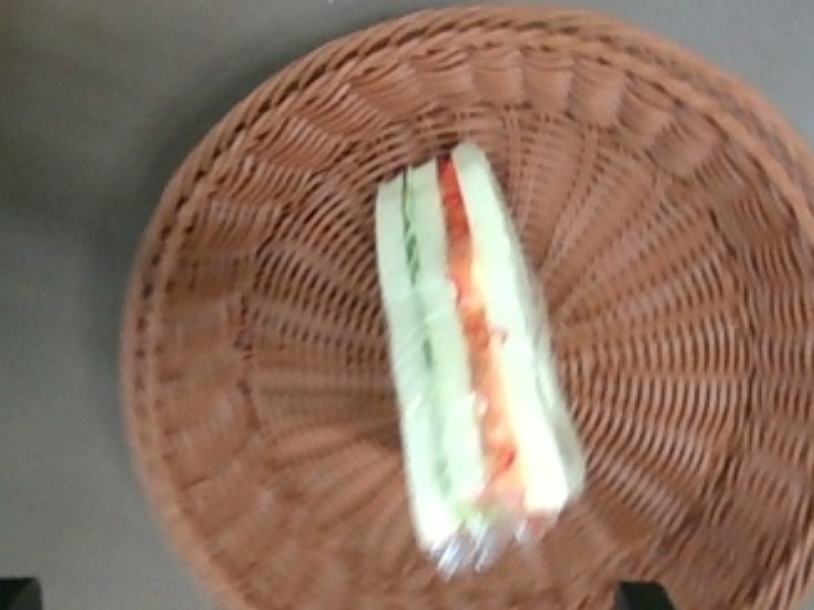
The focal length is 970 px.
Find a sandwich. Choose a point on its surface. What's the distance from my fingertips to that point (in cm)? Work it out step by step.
Where the fingertips would meet: pixel (336, 593), depth ≈ 16.3 cm
Sandwich: pixel (469, 359), depth ≈ 32.8 cm
Ahead = object depth - fingertip depth = 32.8 - 16.3 = 16.5 cm
Right of the fingertips ≈ 3.3 cm
Down from the fingertips ≈ -2.7 cm
Total distance = sqrt(ahead^2 + right^2 + down^2) = sqrt(16.5^2 + 3.3^2 + (-2.7)^2) = 17.0 cm
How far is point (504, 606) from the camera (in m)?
0.43
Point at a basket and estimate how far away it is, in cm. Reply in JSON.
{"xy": [725, 300], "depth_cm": 39.6}
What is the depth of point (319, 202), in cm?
40.5
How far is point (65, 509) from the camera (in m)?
0.47
